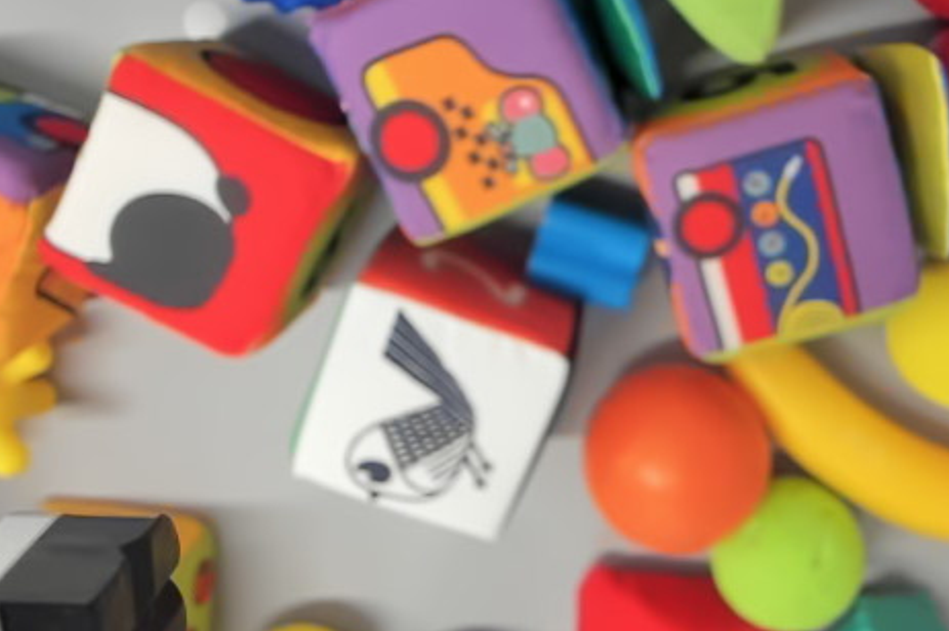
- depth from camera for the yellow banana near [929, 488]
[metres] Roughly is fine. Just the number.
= 0.41
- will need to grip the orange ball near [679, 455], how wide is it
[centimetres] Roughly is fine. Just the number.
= 7
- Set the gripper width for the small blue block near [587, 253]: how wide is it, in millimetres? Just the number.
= 41
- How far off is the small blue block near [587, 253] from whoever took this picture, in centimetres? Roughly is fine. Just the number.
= 39
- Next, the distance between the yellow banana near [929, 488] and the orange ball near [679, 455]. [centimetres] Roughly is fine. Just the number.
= 11
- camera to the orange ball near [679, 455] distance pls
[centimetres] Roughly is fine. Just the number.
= 38
